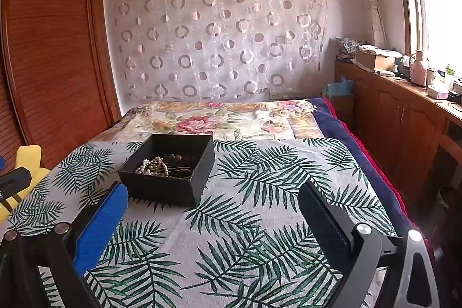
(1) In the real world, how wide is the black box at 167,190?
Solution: 14.8 cm
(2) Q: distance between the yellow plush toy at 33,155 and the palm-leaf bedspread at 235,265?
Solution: 74.1 cm
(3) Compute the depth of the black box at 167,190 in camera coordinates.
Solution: 29.4 cm
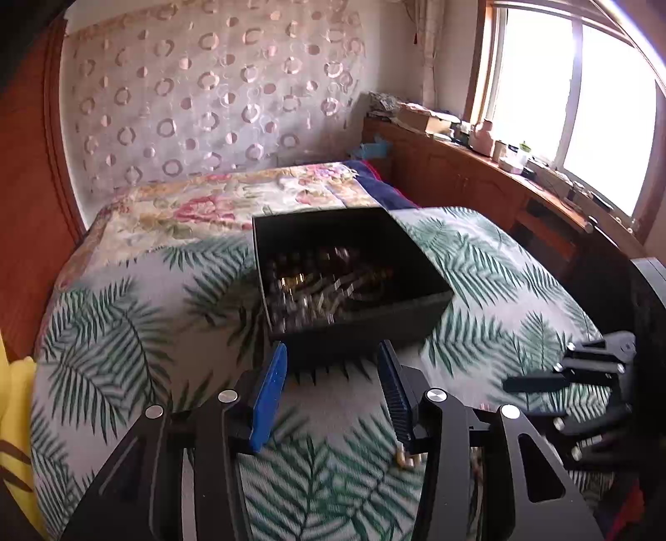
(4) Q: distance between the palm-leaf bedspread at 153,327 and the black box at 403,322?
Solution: 20.7 cm
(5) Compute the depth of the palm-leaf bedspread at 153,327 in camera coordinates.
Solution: 18.5 cm
